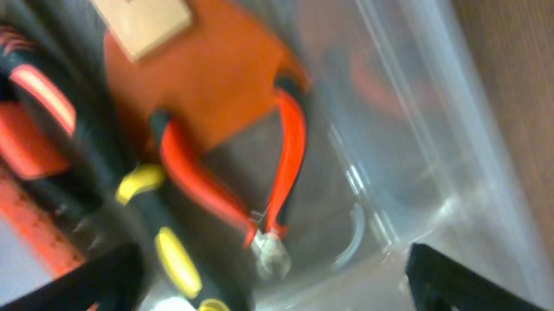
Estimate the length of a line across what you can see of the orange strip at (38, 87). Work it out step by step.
Real size: about 3.3 cm
Edges: (17, 67), (75, 122)
Apparent size = sqrt((75 - 17)^2 + (122 - 67)^2) = 80 px
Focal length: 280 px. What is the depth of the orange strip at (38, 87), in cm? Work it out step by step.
Distance = focal length * real size / apparent size = 280 * 3.3 / 80 = 11.6 cm
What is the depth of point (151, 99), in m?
0.141
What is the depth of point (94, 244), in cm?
15.9
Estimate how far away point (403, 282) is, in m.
0.175
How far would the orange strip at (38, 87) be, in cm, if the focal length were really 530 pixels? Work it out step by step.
Distance = focal length * real size / apparent size = 530 * 3.3 / 80 = 21.9 cm
